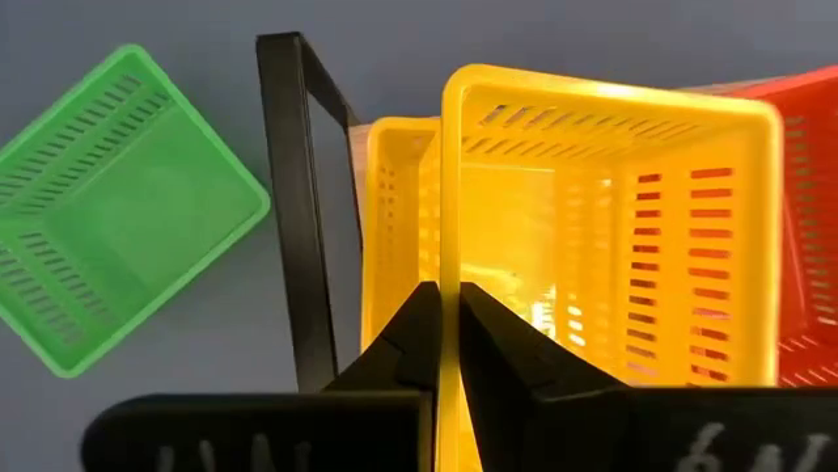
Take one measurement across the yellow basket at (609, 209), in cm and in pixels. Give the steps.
True size ~ 13.4 cm
Edges: (364, 266), (776, 275)
Size in the image = sqrt((776 - 364)**2 + (275 - 266)**2) = 412 px
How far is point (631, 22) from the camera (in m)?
0.278
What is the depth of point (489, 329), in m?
0.078
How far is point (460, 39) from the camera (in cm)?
27.6
